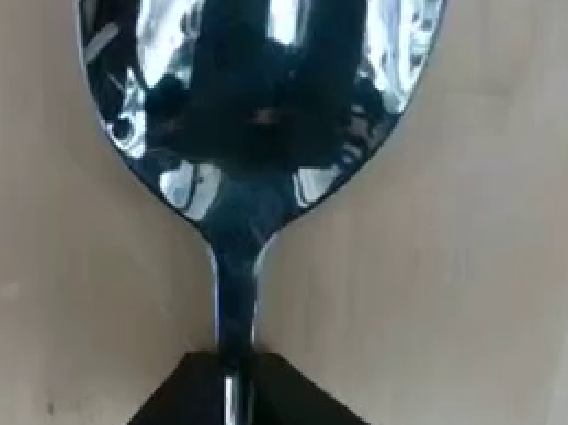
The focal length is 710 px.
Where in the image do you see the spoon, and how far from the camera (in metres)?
[266, 14], 0.083 metres

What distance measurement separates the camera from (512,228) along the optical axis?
9.4 centimetres

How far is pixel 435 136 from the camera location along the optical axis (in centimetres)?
9.1

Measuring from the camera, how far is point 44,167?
85 millimetres

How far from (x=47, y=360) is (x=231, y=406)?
0.026 meters

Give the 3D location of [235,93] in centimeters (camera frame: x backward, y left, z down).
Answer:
(-8.4, 0.6, -1.4)

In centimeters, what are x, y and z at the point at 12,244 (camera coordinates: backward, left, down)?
(-8.6, 3.4, 0.4)

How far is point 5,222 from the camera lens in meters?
0.085

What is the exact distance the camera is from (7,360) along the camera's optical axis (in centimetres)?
8.9

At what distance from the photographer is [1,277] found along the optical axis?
0.283ft

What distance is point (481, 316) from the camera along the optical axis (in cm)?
9.7

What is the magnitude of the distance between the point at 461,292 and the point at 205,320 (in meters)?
0.033

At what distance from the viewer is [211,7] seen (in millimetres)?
81

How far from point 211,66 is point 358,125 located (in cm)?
1.9

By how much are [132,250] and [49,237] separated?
0.035 ft
